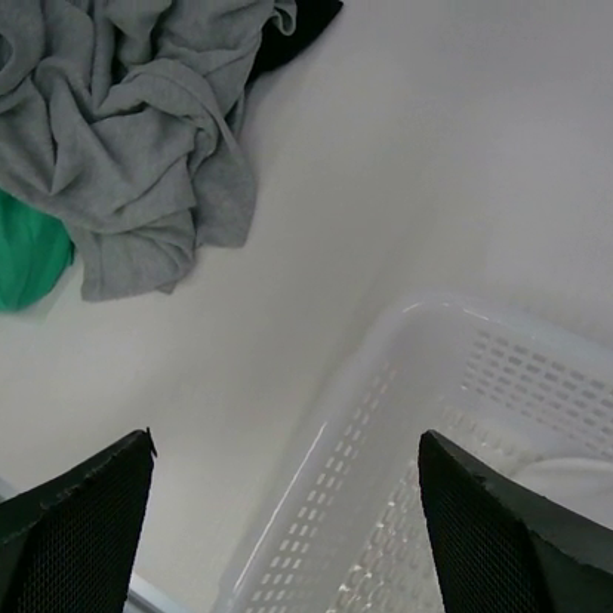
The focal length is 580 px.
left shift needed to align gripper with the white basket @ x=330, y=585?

nope

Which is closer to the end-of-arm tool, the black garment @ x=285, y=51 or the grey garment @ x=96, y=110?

the grey garment

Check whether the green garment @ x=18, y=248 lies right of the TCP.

nope

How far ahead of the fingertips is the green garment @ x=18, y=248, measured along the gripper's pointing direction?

289 mm

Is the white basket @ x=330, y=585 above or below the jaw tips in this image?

below

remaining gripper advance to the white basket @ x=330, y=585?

53 mm

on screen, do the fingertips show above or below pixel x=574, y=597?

above

